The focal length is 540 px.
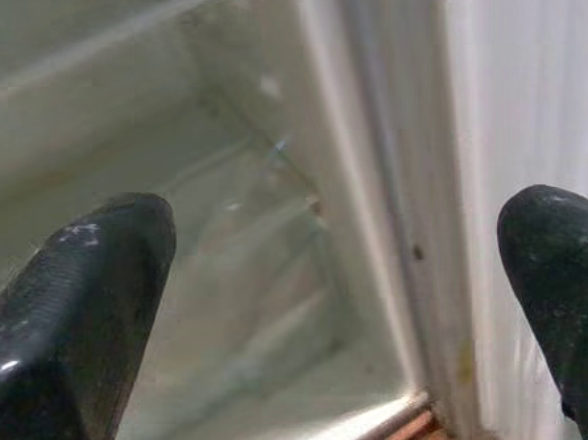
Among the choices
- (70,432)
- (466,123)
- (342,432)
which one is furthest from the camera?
(342,432)

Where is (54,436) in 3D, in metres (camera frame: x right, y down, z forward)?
(-0.027, 0.024, 0.062)

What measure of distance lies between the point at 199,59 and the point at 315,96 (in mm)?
284

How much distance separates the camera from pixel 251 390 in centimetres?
55.5

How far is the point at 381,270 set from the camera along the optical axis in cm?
39.2

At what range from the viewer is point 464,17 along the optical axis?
0.189m

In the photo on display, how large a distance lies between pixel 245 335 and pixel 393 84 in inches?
12.64

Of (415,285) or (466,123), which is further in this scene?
(415,285)

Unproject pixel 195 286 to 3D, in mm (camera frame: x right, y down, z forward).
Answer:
(-80, 53, 439)

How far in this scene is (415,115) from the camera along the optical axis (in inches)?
9.85

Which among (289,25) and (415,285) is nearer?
(289,25)

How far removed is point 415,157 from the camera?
273 millimetres

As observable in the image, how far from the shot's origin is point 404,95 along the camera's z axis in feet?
0.810

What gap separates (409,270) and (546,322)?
0.283 meters

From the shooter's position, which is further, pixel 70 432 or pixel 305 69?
pixel 305 69

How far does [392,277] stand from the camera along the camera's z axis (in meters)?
0.389

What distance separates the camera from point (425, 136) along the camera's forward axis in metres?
0.255

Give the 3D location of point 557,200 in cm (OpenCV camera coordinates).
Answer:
(4.4, -0.3, 8.8)

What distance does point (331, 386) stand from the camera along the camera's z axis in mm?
553

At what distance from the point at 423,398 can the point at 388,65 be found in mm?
377

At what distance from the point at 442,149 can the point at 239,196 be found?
246mm

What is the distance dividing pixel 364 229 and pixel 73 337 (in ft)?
1.038

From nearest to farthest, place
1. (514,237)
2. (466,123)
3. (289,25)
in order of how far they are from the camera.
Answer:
(514,237) < (466,123) < (289,25)
